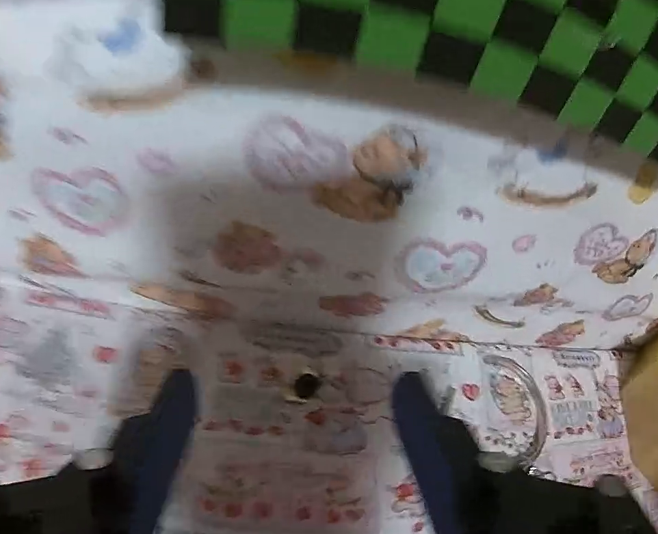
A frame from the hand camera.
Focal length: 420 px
Please determine how far apart the bear-print cloth at (225, 197) and the spot at (528, 194) are.
Answer:
10.1cm
How much distance lies between the spot at (542, 7) and the spot at (628, 176), point to point?
Answer:
9.1cm
I need to know: is the bear-print cloth at (225, 197) over 6.1cm from the camera? Reply YES or NO.
Answer:
YES
Work out how far the spot at (273, 500) is from the camera's viewpoint.
Answer:
14.1cm
How far from the camera would you say the spot at (542, 7) is?
Answer:
6.5cm
